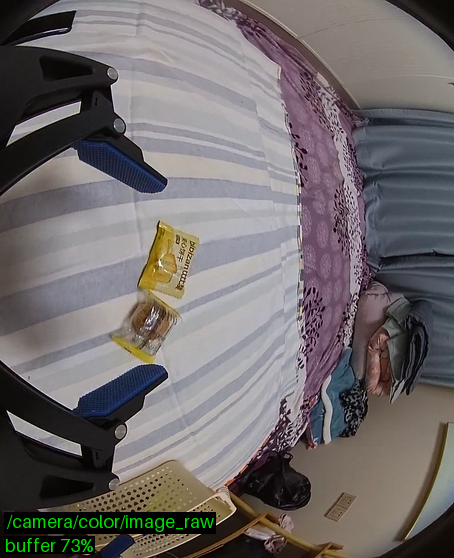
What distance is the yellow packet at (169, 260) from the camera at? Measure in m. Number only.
0.221
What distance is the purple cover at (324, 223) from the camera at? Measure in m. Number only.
0.684
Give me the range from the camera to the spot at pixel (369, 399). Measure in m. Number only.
1.058
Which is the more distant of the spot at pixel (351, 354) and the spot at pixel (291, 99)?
spot at pixel (351, 354)
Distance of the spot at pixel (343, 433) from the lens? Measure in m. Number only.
0.880
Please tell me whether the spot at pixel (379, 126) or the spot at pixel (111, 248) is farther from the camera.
spot at pixel (379, 126)
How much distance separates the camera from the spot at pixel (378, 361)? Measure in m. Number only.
0.945
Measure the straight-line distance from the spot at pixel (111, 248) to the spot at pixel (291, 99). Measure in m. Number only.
0.725
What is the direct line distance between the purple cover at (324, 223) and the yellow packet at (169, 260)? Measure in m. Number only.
0.640
